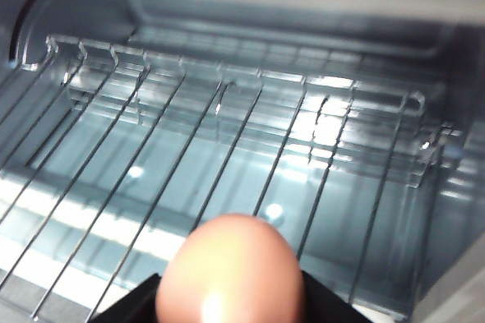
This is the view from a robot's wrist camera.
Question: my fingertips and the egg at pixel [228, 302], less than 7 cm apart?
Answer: Yes

